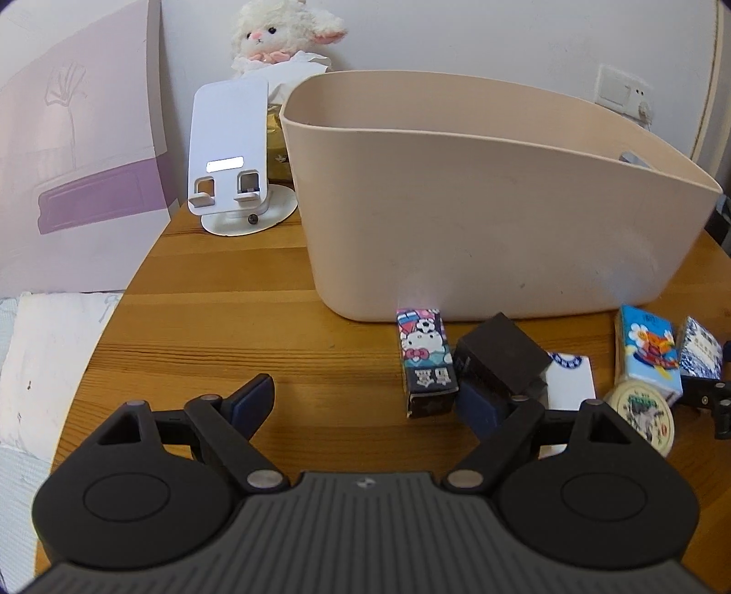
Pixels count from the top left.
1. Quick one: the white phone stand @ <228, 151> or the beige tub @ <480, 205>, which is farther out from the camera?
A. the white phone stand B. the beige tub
A.
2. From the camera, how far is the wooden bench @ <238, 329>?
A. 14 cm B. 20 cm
B.
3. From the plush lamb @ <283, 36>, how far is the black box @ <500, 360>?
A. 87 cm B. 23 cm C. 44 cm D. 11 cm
C.
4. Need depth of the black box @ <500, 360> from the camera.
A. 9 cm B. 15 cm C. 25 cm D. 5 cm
B.
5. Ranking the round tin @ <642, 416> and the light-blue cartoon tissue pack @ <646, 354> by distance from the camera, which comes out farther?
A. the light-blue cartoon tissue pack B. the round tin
A.
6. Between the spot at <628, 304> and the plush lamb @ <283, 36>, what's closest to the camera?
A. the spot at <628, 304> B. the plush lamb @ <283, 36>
A.
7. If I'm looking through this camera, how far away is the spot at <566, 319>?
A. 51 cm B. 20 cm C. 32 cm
B.
